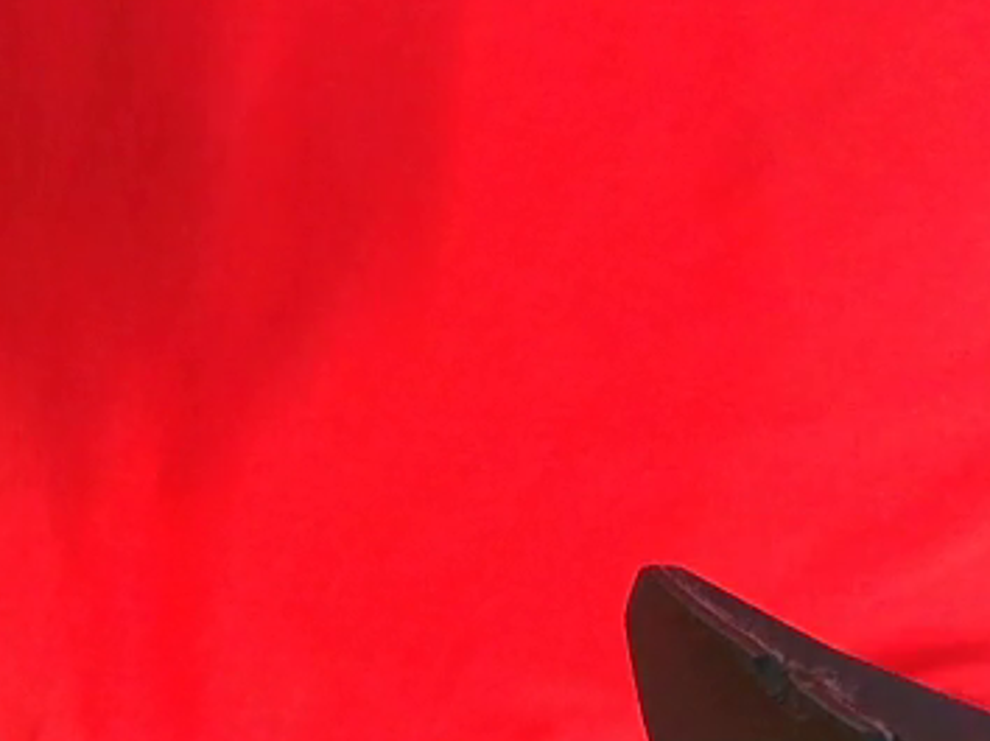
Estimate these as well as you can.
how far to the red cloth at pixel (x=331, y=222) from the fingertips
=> It's 9.4 centimeters.
